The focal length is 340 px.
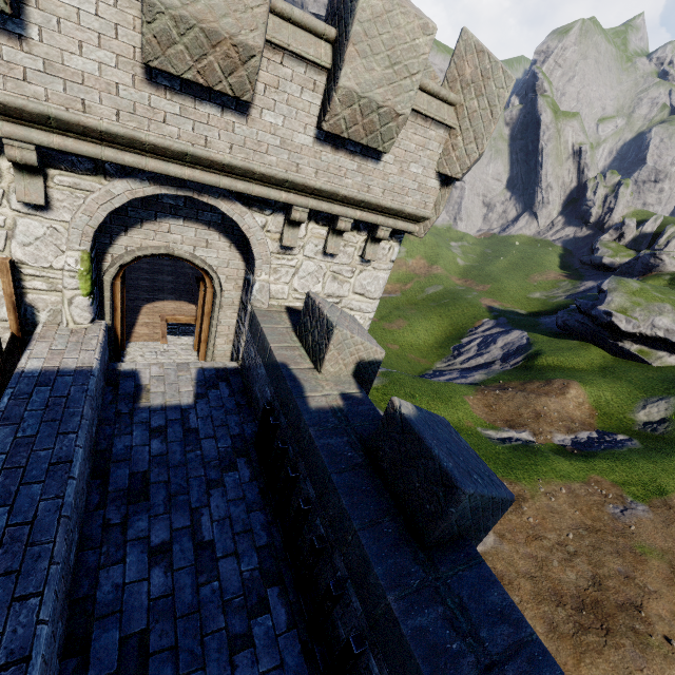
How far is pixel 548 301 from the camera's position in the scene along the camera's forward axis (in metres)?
57.2

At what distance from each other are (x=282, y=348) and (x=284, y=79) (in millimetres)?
4243

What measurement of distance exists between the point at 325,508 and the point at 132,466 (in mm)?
3210

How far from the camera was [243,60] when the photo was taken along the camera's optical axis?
175 inches

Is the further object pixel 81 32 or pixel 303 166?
pixel 303 166

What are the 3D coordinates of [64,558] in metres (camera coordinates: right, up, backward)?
(-2.70, -2.19, -3.35)

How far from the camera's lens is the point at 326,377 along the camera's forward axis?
5.82 meters

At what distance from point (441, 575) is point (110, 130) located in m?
6.74

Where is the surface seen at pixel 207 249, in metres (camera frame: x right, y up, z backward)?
(-2.75, 1.86, -7.14)

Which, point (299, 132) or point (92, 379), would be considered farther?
point (299, 132)

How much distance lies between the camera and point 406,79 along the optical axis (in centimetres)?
531

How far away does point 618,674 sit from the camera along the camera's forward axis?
13.4 m

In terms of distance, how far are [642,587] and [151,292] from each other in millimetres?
24900

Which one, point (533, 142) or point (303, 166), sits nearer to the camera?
point (303, 166)

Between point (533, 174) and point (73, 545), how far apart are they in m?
98.9

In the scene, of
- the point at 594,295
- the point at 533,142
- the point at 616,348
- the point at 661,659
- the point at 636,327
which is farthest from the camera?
the point at 533,142

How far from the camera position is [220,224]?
275 inches

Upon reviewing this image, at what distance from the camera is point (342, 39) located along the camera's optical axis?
4.90 m

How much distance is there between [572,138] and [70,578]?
342 feet

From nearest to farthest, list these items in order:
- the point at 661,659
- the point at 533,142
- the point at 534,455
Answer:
1. the point at 661,659
2. the point at 534,455
3. the point at 533,142

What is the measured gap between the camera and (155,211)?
6379mm

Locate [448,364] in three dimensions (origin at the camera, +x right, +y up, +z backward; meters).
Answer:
(14.45, -3.49, -43.84)

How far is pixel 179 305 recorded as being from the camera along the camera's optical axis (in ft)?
35.0
